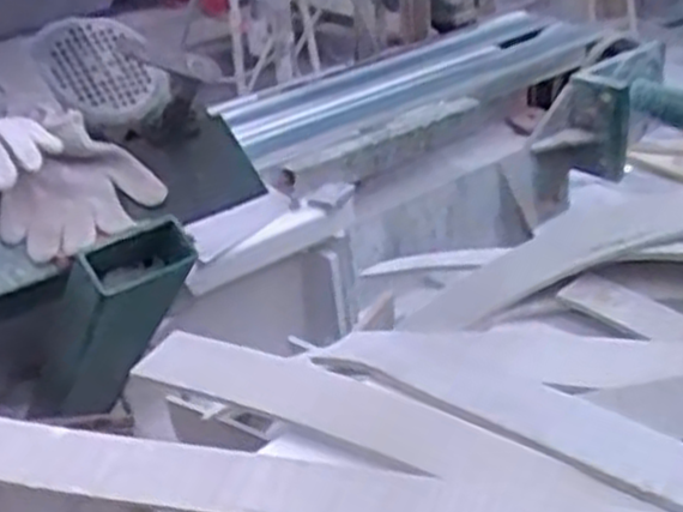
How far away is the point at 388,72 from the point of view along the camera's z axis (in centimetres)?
225.8

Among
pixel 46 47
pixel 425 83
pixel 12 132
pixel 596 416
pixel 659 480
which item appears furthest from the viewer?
pixel 425 83

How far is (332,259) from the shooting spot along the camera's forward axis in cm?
166.1

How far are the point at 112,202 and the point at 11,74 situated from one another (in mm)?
189

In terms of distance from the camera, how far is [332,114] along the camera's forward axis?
203.6 centimetres

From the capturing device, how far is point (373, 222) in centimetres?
186.5

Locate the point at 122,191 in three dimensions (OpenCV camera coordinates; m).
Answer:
(-0.211, -0.062, 0.947)

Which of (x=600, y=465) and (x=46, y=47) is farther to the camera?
(x=46, y=47)

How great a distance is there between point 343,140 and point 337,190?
22.2 centimetres

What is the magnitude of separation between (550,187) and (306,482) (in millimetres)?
1881

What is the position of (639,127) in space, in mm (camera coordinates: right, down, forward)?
(801, -345, 2546)

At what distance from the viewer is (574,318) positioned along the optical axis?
49.6cm

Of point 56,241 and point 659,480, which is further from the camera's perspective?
point 56,241

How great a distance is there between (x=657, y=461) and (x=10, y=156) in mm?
655

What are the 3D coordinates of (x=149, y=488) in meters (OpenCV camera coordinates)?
(-0.080, 0.097, 0.398)

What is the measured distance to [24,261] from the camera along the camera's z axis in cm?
88.2

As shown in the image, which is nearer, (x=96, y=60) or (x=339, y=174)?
(x=96, y=60)

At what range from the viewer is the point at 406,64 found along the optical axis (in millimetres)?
2339

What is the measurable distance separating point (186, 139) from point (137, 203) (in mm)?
127

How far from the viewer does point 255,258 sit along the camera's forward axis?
1651 mm

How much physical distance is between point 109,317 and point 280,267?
69.1 cm

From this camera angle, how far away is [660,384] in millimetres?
433

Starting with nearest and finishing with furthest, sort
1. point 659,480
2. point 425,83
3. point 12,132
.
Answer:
point 659,480
point 12,132
point 425,83
